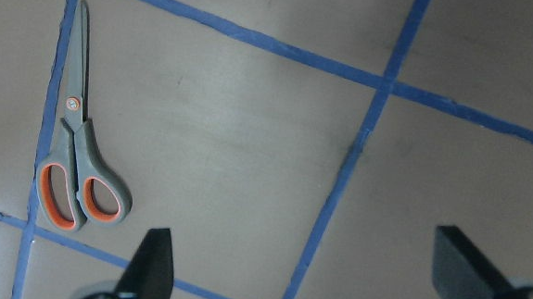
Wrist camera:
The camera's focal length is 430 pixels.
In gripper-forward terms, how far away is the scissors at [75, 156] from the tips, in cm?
20.0 cm.
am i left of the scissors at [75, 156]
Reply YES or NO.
NO.
